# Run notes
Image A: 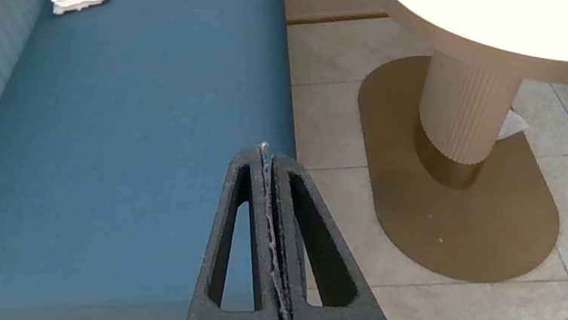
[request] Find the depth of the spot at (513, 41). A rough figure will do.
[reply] 35 centimetres.
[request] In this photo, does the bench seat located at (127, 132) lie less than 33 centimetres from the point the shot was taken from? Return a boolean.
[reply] False
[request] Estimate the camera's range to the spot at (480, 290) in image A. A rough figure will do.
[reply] 111 centimetres.
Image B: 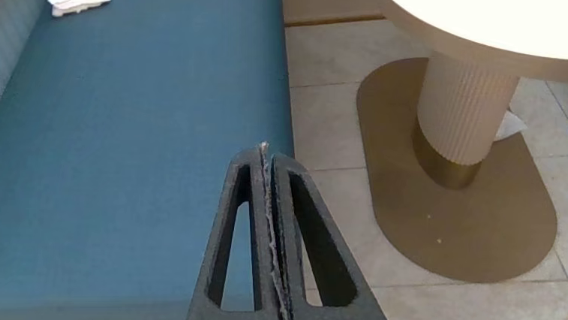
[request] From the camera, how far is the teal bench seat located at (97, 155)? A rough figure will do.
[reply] 73 centimetres.
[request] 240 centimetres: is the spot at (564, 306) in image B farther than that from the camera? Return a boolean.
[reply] False
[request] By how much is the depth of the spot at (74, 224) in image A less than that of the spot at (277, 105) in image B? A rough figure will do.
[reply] 14 centimetres.
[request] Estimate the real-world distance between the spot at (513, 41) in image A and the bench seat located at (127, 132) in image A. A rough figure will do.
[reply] 57 centimetres.
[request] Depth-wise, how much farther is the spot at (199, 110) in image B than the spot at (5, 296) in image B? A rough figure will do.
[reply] 19 centimetres.
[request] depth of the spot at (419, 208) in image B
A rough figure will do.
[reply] 125 centimetres.
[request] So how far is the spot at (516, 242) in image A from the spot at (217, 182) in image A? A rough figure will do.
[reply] 81 centimetres.
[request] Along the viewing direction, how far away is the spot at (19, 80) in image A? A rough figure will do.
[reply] 86 centimetres.
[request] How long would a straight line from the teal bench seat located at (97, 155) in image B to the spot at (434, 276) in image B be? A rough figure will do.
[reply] 79 centimetres.
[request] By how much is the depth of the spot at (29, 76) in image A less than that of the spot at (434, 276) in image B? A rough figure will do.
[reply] 27 centimetres.
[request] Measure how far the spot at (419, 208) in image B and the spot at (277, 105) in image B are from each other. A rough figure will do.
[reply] 61 centimetres.
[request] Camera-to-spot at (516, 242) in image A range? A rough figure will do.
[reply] 118 centimetres.
